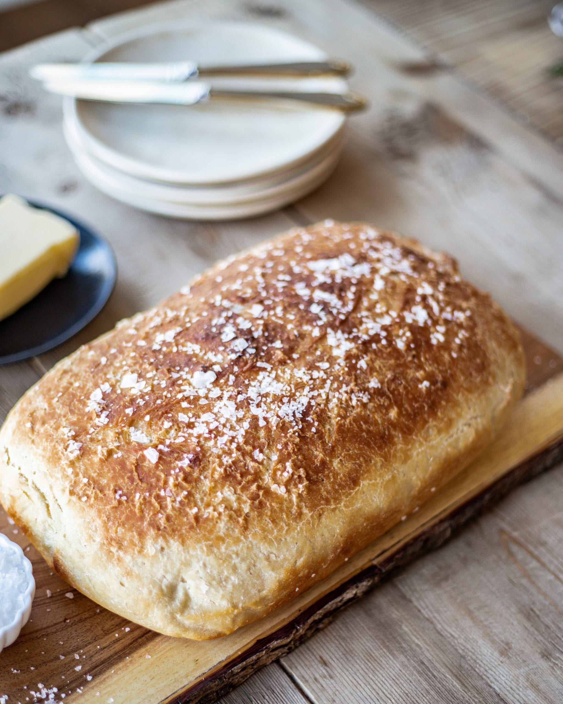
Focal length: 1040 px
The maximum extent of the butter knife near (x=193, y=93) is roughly 20.5 centimeters.
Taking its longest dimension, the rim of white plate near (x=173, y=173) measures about 17.2 centimeters.
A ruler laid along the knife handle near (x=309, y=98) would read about 10.1 centimeters.
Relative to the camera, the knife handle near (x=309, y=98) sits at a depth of 66.4 centimeters.
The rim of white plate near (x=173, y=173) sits 61.7 centimeters from the camera.
